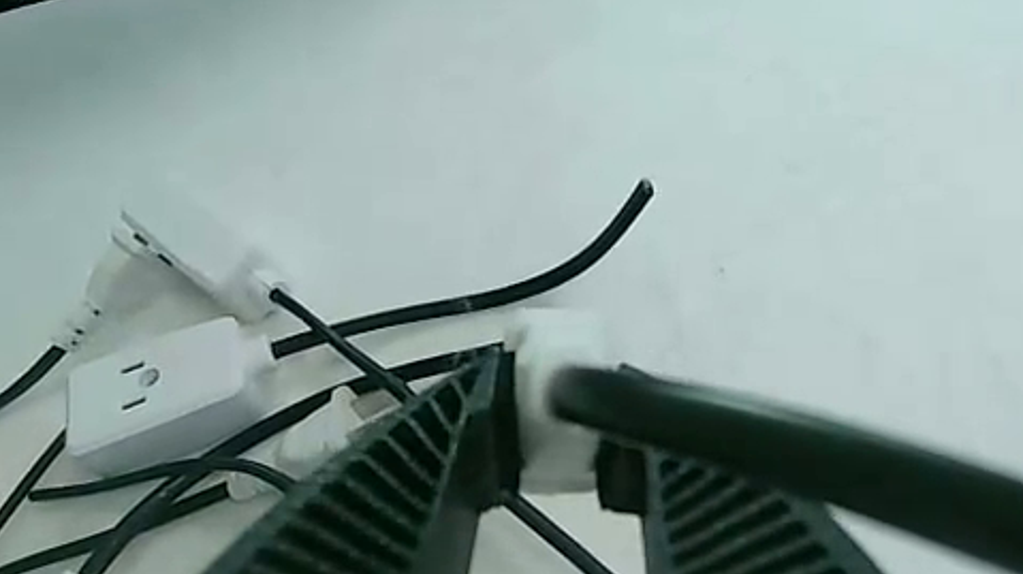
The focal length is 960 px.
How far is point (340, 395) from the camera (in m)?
0.265
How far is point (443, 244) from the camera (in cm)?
29.5
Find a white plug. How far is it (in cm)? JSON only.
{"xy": [176, 393], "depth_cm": 25.7}
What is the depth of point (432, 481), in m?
0.106
